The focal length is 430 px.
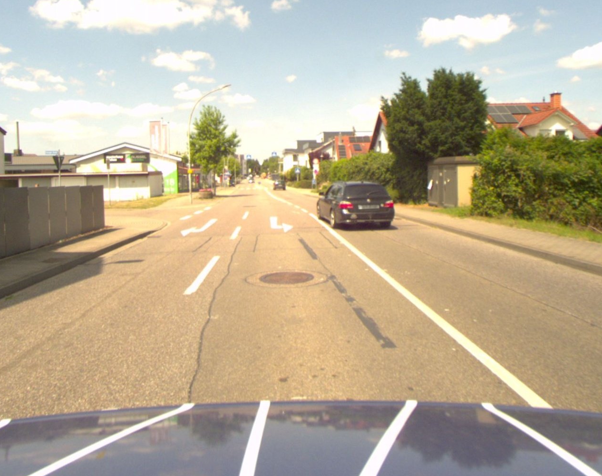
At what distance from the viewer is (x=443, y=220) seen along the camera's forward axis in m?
15.5

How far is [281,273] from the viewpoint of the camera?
7875mm

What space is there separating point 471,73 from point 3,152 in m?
47.3

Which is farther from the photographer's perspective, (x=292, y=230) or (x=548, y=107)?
(x=548, y=107)

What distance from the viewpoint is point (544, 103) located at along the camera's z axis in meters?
42.1

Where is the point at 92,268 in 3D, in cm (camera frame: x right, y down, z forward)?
(-444, 62, 895)

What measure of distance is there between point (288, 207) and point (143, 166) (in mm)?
24257

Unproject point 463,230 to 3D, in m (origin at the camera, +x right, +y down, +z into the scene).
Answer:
(4.53, -0.28, 12.78)

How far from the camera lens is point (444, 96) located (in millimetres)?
19159

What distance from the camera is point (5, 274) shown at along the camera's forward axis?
7679 millimetres

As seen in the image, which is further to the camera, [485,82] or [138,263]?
[485,82]

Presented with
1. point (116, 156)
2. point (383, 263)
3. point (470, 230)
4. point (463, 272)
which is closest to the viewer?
point (463, 272)

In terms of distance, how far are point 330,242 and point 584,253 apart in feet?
17.9

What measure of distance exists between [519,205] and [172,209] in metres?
18.5

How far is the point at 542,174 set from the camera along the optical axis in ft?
45.9

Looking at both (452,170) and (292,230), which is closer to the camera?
(292,230)

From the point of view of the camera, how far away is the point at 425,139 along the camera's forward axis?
19.5 m

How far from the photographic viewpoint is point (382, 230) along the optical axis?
14133 mm

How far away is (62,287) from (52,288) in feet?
0.57

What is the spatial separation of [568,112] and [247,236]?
39.7 meters

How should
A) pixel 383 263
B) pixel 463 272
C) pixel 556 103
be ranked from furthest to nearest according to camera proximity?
pixel 556 103 > pixel 383 263 > pixel 463 272

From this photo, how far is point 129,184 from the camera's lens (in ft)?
119

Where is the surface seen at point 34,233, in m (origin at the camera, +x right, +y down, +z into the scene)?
(-6.15, -0.11, 9.51)
